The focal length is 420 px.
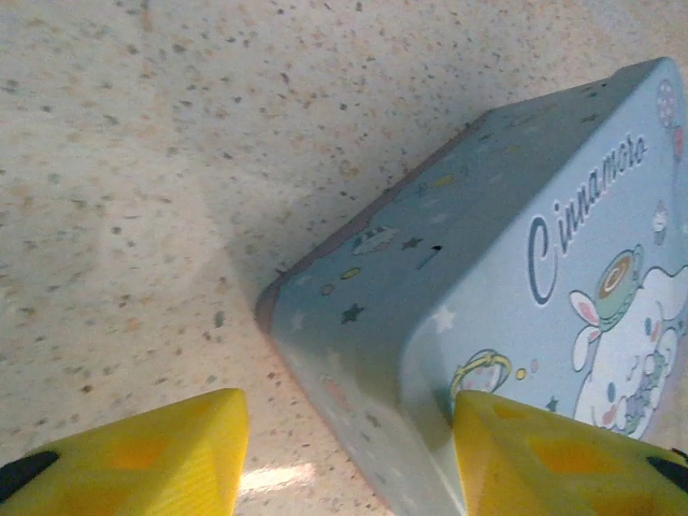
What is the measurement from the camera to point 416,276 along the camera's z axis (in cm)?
10.2

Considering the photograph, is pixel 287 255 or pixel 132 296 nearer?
pixel 132 296

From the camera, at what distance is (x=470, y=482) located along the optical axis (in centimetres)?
8.3

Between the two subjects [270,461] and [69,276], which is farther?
[270,461]

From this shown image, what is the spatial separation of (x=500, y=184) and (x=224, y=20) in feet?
0.334

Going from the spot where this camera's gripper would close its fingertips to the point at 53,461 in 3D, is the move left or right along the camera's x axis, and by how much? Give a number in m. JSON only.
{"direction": "left", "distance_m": 0.044}

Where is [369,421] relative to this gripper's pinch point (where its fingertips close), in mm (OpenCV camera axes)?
(5, 8, 13)

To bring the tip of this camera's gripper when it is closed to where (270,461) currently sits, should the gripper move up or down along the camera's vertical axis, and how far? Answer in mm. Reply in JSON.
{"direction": "down", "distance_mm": 41}

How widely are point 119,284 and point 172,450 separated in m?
0.072

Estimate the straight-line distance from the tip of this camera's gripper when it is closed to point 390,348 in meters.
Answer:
0.019

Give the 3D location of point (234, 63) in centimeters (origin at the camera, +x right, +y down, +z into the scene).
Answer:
(-3.6, -6.4, 13.7)

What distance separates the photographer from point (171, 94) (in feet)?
0.414

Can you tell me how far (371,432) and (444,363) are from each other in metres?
0.036

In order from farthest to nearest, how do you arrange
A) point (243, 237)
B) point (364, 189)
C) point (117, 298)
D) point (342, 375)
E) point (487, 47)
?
point (487, 47), point (364, 189), point (243, 237), point (117, 298), point (342, 375)

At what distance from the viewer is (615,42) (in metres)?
0.290

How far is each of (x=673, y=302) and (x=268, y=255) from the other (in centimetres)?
16.6

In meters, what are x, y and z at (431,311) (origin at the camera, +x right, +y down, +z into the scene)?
(0.018, 0.011, 0.088)

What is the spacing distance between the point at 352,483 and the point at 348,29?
0.184 metres

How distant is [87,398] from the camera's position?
0.118 metres

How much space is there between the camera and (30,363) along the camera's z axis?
110 mm

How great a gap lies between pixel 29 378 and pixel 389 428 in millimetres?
95

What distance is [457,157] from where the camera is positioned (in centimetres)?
16.9

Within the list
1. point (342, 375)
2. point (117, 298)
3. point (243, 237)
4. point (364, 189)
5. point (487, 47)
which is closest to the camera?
point (342, 375)

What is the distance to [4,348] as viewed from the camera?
106 millimetres

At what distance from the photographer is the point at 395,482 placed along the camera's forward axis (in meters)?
0.131

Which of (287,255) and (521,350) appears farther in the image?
(287,255)

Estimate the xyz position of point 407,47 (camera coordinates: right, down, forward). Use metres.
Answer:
(0.028, -0.090, 0.179)
